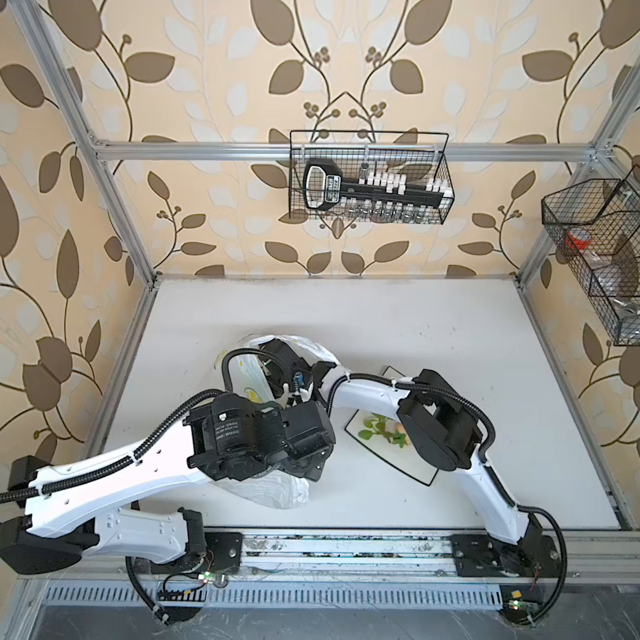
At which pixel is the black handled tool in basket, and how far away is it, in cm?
(325, 186), 85.9 cm
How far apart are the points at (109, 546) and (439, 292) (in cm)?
102.1
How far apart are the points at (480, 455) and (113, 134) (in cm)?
102.3
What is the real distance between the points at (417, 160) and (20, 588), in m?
1.197
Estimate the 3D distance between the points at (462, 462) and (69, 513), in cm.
49.0
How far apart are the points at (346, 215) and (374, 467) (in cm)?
57.2
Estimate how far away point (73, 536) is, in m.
0.452
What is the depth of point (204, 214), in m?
1.096
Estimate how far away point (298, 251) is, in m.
1.195
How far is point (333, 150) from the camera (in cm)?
91.8
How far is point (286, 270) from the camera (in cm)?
125.5
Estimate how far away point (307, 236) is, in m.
1.151
